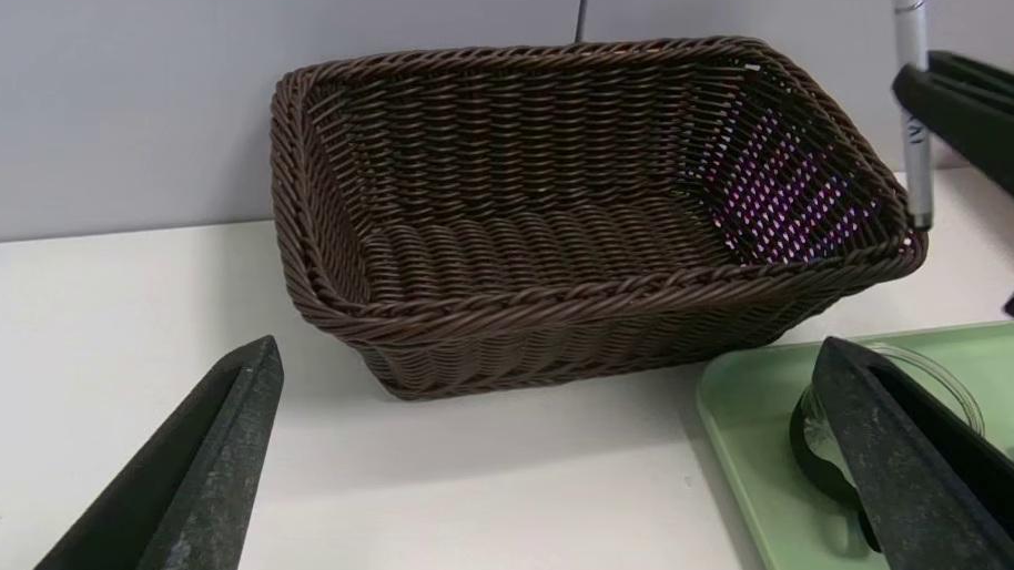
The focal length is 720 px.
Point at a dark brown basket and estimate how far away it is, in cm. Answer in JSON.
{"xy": [571, 212], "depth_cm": 46.7}
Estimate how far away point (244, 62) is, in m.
0.39
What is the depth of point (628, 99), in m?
0.43
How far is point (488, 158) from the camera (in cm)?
43.6
